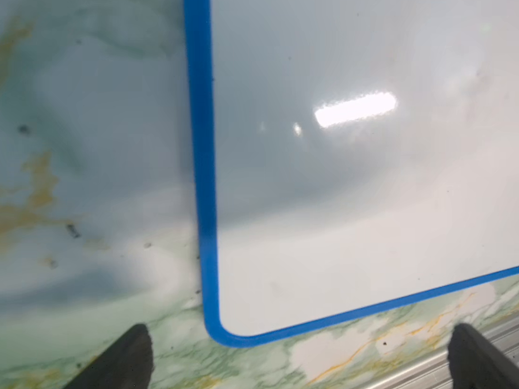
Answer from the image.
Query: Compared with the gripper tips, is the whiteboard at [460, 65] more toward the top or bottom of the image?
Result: Top
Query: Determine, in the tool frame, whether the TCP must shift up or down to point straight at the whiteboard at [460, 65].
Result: Up
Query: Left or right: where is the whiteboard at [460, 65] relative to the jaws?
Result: right
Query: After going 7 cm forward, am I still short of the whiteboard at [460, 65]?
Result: No
